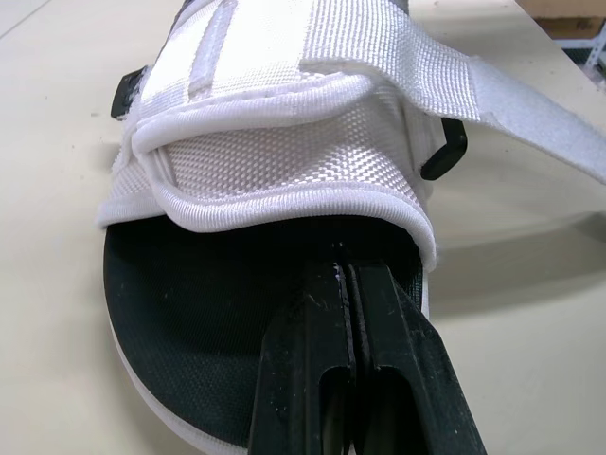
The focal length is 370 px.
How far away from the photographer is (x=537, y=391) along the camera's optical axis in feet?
0.335

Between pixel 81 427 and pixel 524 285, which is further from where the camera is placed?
pixel 524 285

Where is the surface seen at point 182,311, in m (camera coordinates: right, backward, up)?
(-0.034, -0.102, -0.023)

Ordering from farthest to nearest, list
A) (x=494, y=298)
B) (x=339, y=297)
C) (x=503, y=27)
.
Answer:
(x=503, y=27) → (x=494, y=298) → (x=339, y=297)

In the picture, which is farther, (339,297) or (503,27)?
(503,27)

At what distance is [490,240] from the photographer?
0.134 metres

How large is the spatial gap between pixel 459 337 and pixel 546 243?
5.3 centimetres

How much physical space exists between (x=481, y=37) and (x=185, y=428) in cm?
26.2

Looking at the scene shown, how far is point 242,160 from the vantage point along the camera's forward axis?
0.273ft

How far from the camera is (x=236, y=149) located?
3.33 inches

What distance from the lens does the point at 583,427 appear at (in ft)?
0.316

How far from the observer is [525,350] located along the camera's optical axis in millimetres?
109

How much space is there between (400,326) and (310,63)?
57mm

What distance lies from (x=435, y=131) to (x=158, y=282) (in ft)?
0.289

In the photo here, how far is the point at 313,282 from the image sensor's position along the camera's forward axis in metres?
0.077

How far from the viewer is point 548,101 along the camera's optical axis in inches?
4.23

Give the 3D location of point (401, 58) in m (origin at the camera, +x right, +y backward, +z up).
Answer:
(0.022, -0.087, 0.040)

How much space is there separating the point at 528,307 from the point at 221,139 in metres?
0.106

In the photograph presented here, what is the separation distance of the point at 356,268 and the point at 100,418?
81mm

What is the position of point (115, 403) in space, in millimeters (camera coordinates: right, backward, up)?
(-52, -101, -49)

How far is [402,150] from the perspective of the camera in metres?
0.096

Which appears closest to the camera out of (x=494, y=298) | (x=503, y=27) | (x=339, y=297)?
(x=339, y=297)

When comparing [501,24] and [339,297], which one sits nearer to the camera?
[339,297]
